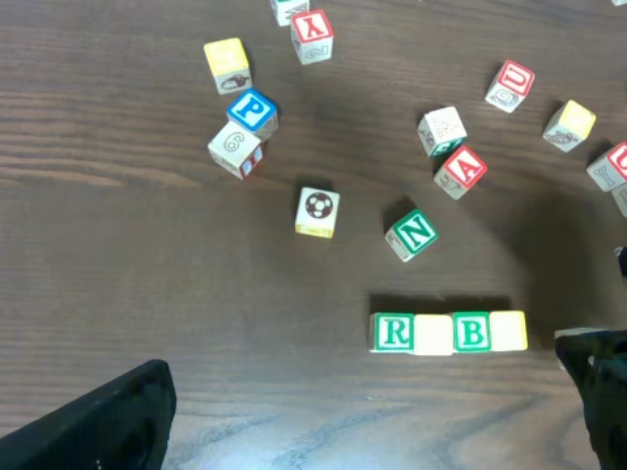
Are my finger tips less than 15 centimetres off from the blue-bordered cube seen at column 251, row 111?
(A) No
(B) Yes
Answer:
(A)
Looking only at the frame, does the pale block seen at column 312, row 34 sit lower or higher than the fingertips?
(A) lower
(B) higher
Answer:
(B)
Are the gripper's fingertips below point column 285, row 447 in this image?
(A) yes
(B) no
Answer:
(B)
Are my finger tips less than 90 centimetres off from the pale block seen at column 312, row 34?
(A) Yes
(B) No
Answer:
(A)
